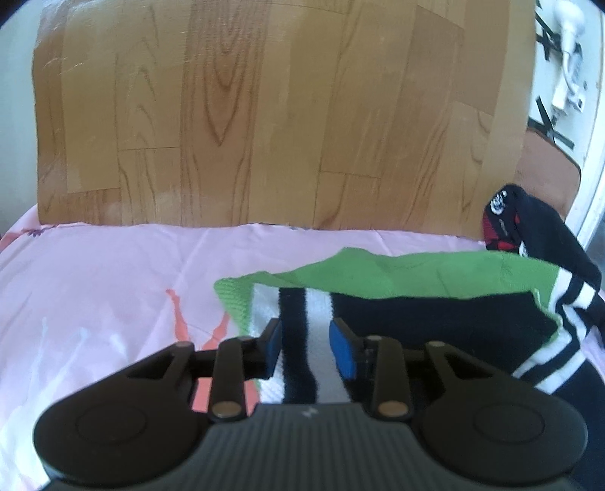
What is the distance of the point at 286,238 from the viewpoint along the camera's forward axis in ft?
1.121

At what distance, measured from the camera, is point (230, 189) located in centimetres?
33.5

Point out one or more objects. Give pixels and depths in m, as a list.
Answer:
- pink sheet (95, 295): 0.199 m
- green knit garment (397, 281): 0.270 m

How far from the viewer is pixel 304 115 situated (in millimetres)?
302

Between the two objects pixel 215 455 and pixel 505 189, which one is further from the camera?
pixel 505 189

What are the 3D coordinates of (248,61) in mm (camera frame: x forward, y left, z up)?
(253, 67, 219)

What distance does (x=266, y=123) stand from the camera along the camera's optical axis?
300mm

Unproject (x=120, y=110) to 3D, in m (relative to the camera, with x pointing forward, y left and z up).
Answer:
(0.242, 0.223, 0.175)

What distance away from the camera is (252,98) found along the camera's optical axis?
27.9 cm

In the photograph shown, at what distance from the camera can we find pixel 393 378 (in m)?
0.072

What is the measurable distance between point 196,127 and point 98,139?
0.435ft

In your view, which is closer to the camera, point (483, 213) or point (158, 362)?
point (158, 362)

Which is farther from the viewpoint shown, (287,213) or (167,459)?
(287,213)

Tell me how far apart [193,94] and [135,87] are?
76mm

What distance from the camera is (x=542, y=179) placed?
1.358 feet

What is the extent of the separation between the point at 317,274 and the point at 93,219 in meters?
0.310

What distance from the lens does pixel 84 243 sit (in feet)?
0.846

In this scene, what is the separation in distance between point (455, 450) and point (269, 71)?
34.2cm
